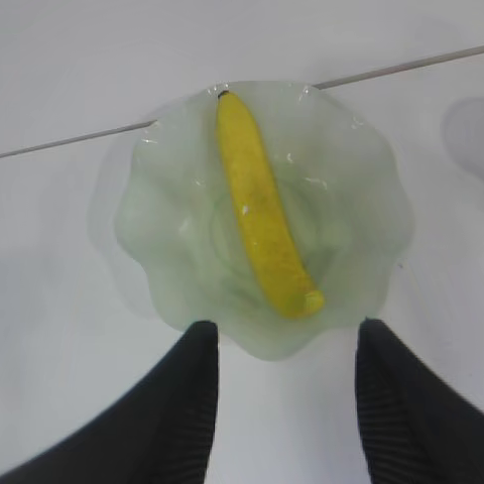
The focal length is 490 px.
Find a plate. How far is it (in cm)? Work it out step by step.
Location: (359, 182)
Edge pixels: (131, 160), (392, 271)
Size in the image = sqrt((392 - 131)**2 + (271 - 160)**2) = 284 px
Physical size ~ 21.5 cm
Distance = focal length * physical size / size in the image = 490 * 21.5 / 284 = 37.1 cm
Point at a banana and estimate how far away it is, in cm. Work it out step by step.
Location: (260, 216)
Edge pixels: (235, 215), (279, 198)
Size in the image = sqrt((279 - 235)**2 + (215 - 198)**2) = 47 px
Physical size ~ 3.7 cm
Distance = focal length * physical size / size in the image = 490 * 3.7 / 47 = 38.6 cm
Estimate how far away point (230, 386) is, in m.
0.372
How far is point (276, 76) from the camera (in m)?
0.476
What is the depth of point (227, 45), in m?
0.484
